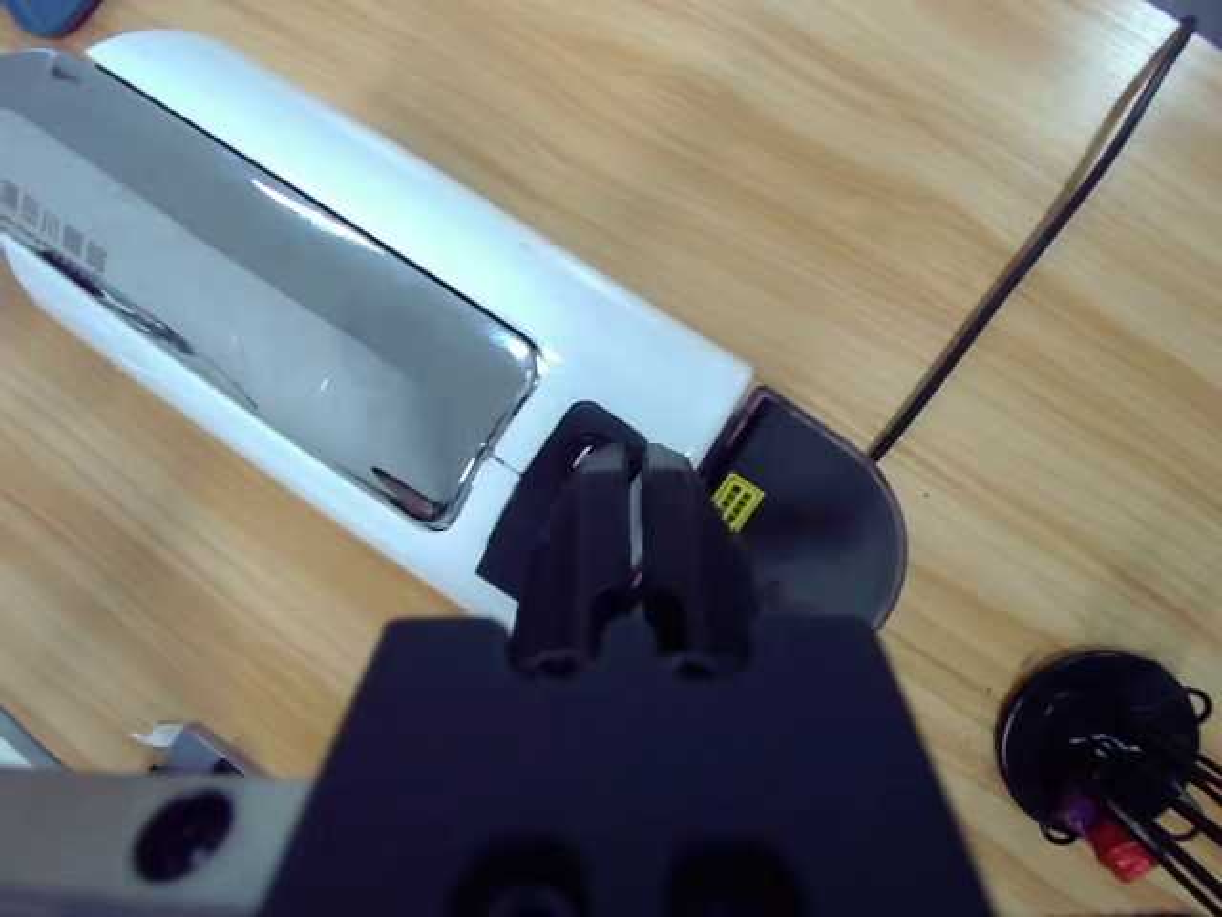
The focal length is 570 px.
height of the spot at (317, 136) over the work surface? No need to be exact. Around 206 millimeters.
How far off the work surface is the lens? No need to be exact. Around 342 millimeters.
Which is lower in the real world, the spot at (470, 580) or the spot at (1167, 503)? The spot at (1167, 503).
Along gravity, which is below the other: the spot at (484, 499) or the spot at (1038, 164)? The spot at (1038, 164).
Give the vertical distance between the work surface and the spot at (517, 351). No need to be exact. Around 216 millimeters.
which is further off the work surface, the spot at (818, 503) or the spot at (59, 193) The spot at (59, 193).
